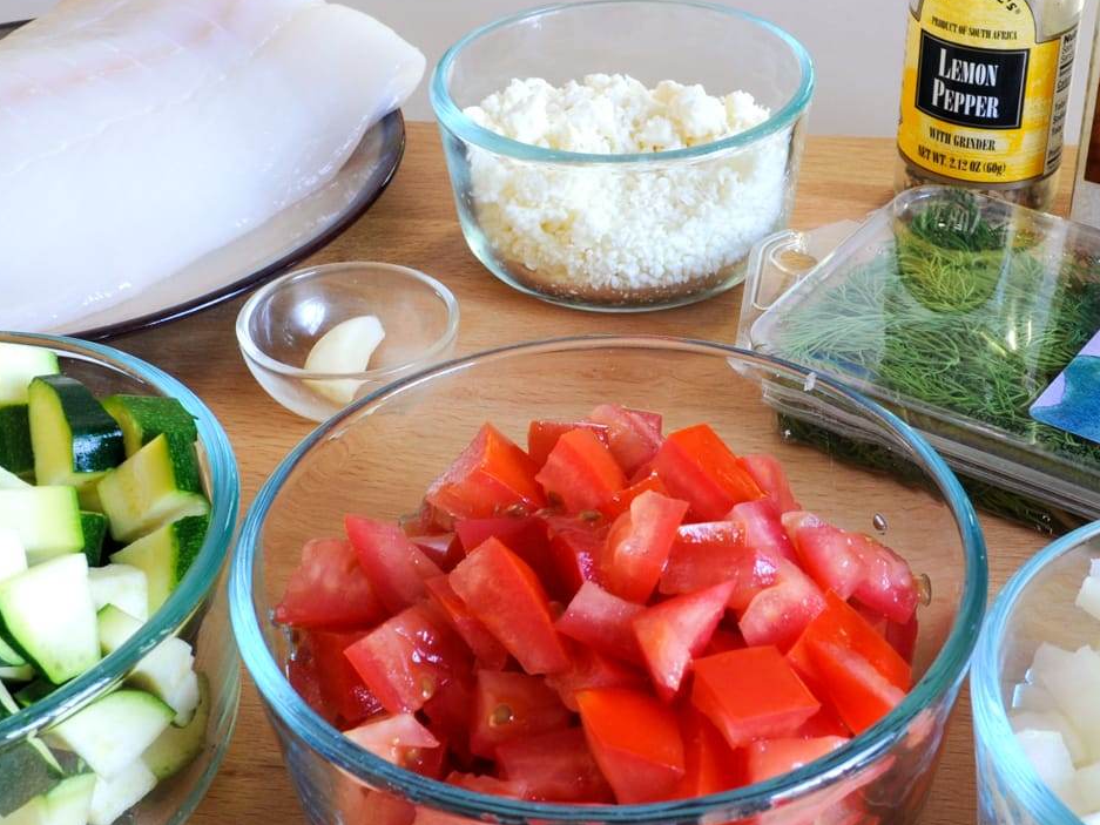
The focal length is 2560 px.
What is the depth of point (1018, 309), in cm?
71.8
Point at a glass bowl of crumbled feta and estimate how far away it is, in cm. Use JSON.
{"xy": [621, 146], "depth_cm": 77.7}
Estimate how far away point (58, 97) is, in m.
0.793
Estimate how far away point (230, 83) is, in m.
0.822
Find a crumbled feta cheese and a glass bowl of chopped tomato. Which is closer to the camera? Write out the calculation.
Crumbled feta cheese: pixel (623, 202), depth: about 75.8 cm
Glass bowl of chopped tomato: pixel (608, 660), depth: about 54.8 cm
Comparison: 54.8 < 75.8
Closer: glass bowl of chopped tomato
